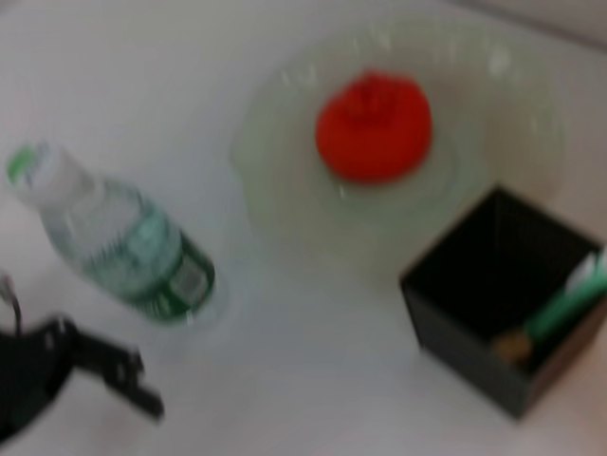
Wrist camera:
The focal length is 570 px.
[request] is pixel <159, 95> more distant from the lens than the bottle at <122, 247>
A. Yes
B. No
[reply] A.
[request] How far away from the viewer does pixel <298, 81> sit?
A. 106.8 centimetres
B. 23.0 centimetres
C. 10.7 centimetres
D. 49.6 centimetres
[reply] D.
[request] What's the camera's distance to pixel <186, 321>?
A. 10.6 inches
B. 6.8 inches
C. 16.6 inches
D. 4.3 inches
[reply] C.
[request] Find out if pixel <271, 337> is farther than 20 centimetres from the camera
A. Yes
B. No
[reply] A.
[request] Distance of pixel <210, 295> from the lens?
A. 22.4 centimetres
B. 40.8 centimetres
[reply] B.
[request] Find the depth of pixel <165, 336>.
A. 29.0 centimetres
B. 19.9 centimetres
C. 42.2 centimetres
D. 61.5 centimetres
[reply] C.
